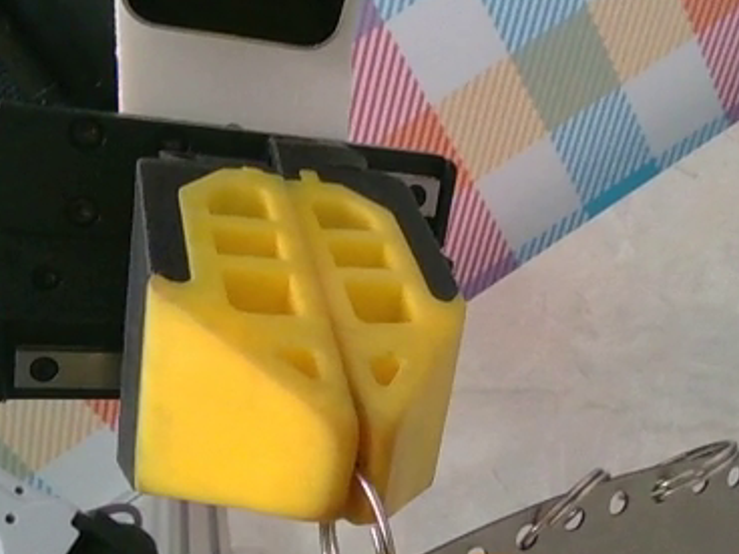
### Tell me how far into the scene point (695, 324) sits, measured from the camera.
55.3 cm

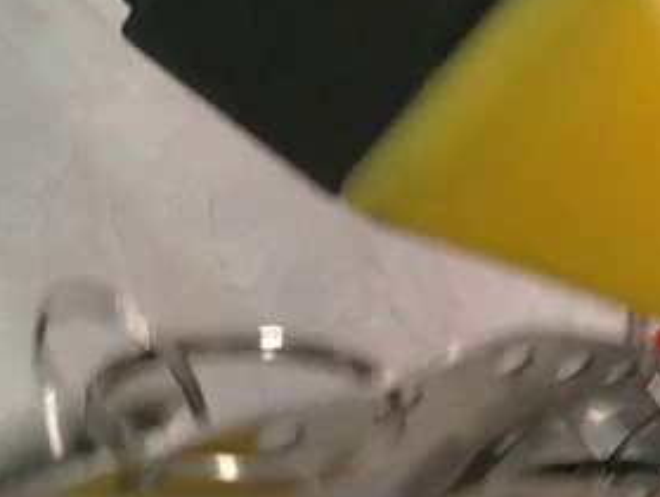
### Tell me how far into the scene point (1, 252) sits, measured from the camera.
41.3 cm

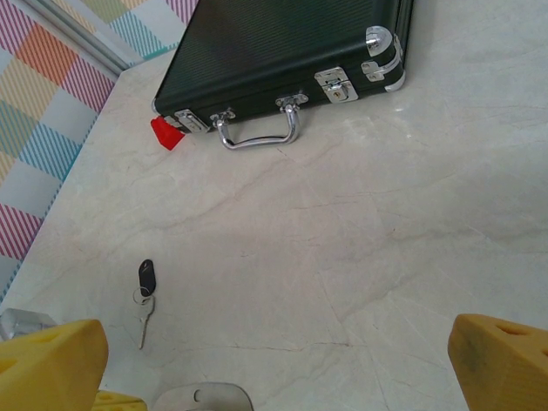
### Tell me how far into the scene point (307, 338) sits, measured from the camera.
25.3 cm

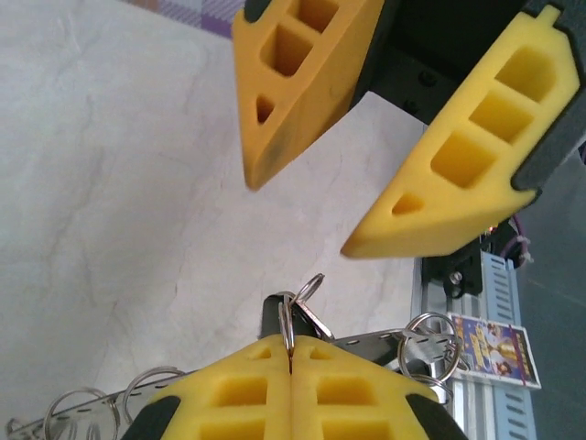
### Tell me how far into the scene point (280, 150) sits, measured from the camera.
9.1 cm

